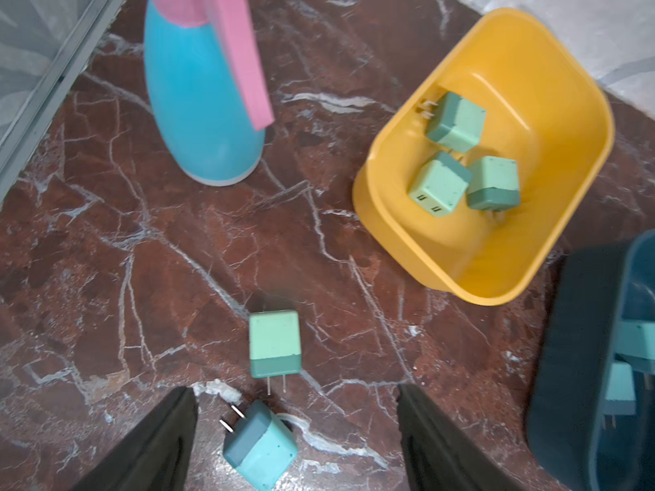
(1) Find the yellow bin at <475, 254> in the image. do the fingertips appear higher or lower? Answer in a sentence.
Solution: In the image, the fingertips appear lower than the yellow bin at <475, 254>.
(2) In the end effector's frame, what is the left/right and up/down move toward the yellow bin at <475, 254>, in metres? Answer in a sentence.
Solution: It's 0.183 meters right and 0.047 meters down in the gripper's frame.
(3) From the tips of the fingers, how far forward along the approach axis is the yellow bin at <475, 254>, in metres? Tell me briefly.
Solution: 0.182 meters in the pointing direction.
